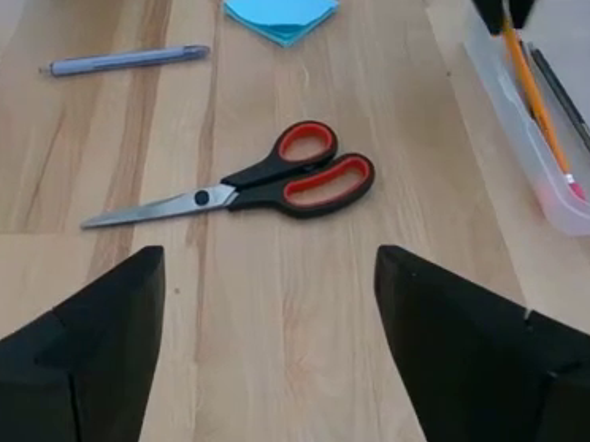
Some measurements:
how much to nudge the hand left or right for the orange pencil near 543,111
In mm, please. right by 219 millimeters
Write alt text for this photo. Stationery lies on a pale wooden surface, seen from between two black gripper fingers.
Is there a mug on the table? No, there isn't one.
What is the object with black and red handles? It's a pair of scissors.
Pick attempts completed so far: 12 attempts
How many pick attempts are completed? 12 attempts
